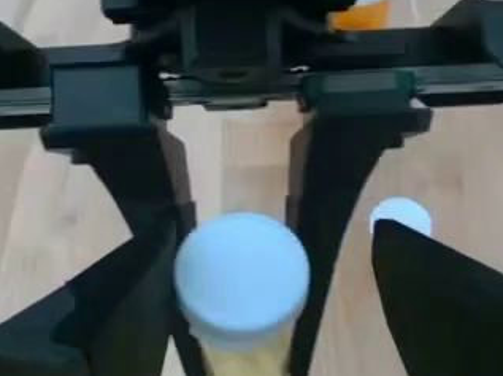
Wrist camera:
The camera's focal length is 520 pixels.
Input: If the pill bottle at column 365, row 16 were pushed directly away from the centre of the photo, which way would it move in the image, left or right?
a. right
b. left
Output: a
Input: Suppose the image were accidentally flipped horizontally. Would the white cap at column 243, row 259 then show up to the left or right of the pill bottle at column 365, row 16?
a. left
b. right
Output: b
